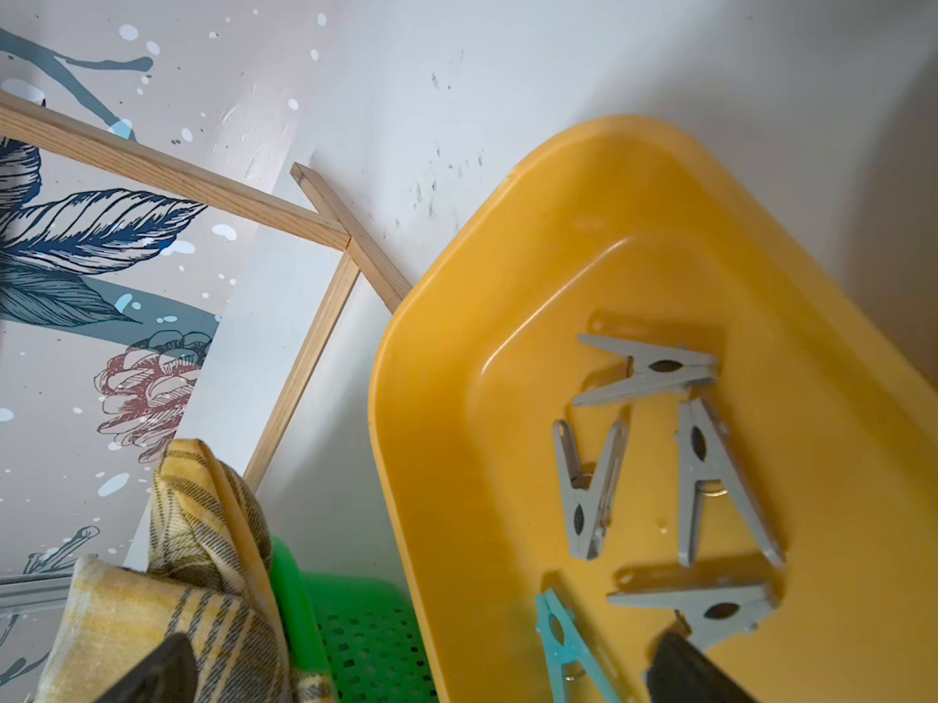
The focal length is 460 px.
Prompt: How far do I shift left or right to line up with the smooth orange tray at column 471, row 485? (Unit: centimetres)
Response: 2.4 to the right

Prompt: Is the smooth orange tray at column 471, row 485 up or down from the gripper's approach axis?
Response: down

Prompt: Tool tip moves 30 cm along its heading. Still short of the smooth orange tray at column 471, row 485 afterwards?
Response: No

